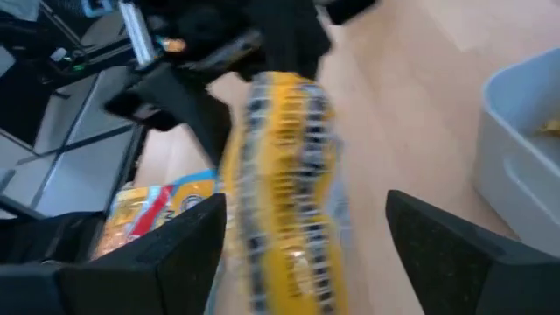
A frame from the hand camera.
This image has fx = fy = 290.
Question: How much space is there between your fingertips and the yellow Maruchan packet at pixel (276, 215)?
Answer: Approximately 14 mm.

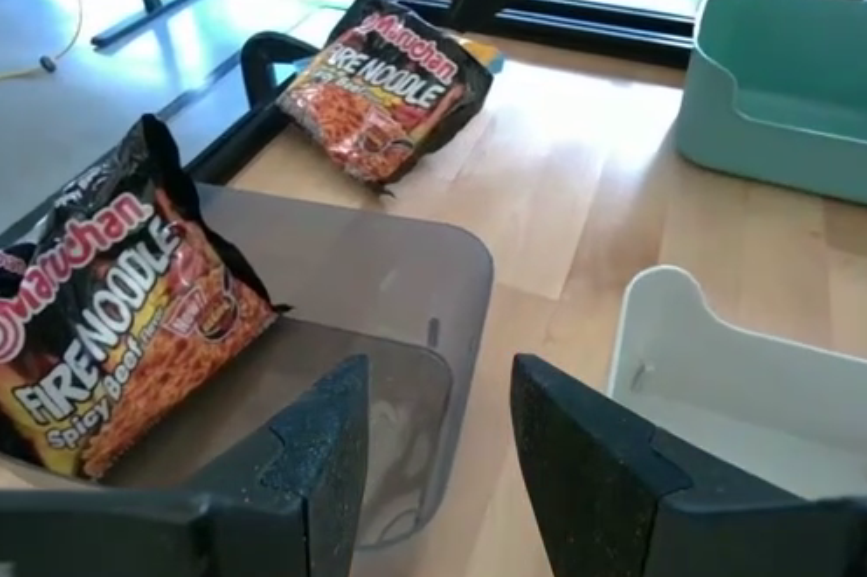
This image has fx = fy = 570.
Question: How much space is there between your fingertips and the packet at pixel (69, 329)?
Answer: Approximately 166 mm.

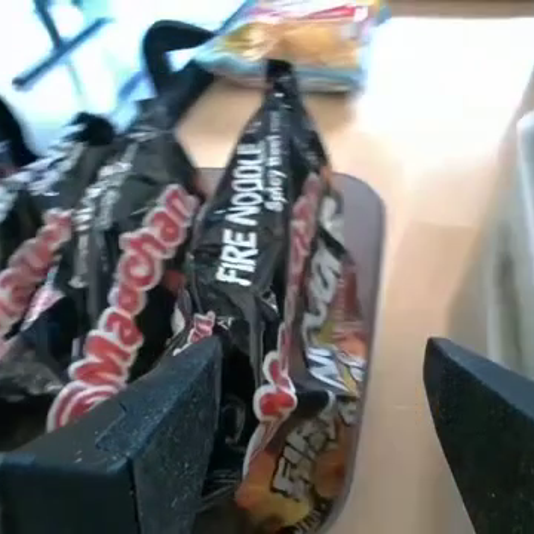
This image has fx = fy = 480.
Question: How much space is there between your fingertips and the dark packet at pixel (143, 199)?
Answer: Approximately 89 mm.

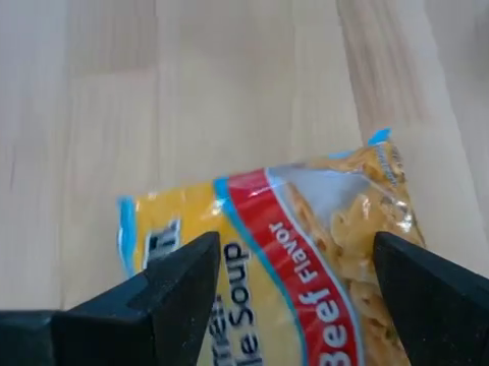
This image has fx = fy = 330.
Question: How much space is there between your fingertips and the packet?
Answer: Approximately 12 mm.

